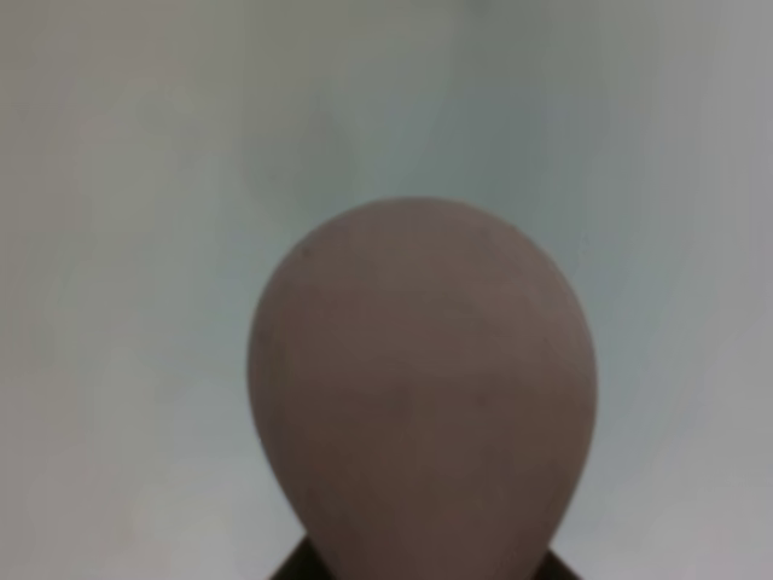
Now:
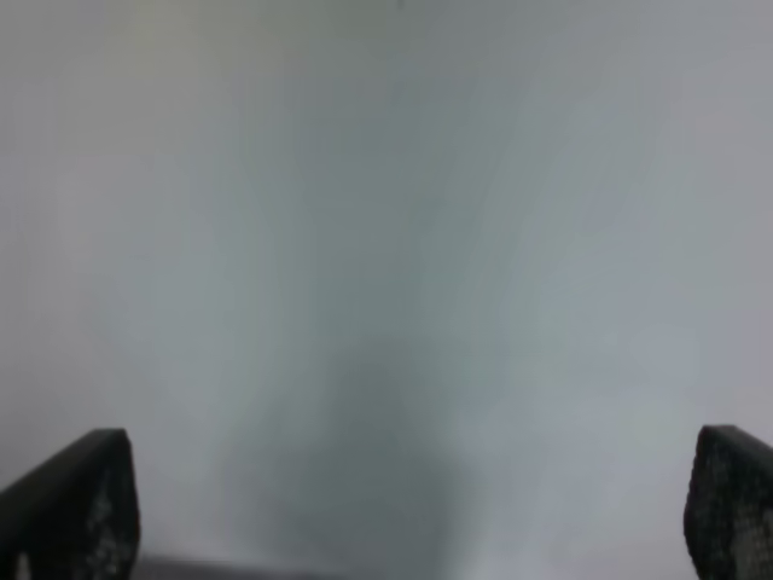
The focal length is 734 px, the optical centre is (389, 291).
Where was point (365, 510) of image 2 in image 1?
out of view
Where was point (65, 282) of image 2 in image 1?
out of view
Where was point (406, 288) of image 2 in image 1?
out of view
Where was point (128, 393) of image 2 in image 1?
out of view
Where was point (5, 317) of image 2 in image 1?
out of view
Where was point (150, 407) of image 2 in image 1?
out of view
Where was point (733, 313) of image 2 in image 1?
out of view
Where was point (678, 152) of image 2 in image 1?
out of view
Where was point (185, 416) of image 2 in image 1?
out of view
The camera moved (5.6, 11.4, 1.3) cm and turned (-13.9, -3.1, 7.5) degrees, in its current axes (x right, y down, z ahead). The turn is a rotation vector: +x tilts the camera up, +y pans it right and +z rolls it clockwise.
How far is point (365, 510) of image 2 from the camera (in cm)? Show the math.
Match in image 1: out of view, so can't triangulate
Depth ≈ 31.2 cm
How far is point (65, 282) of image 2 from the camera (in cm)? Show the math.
Match in image 1: out of view, so can't triangulate
Depth ≈ 29.2 cm
